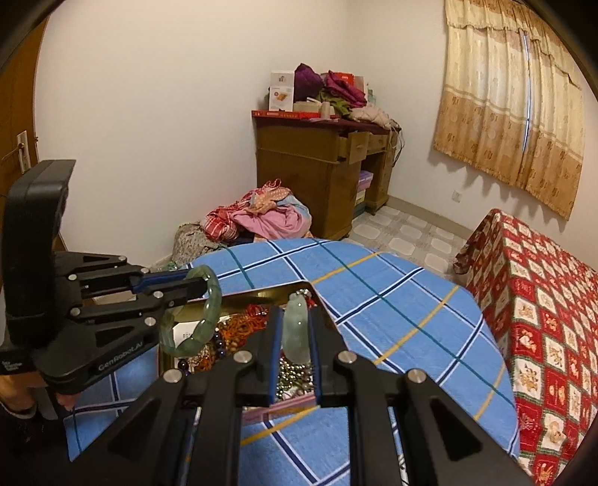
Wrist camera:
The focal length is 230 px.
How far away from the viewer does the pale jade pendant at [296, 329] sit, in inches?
4.5 inches
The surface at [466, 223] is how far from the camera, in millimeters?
1640 millimeters
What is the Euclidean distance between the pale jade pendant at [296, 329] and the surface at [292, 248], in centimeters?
30.6 centimeters
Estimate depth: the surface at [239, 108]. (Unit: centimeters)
108.4 centimeters
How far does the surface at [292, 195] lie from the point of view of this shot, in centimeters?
130.0 centimeters
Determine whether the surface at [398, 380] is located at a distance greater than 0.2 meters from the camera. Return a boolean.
false
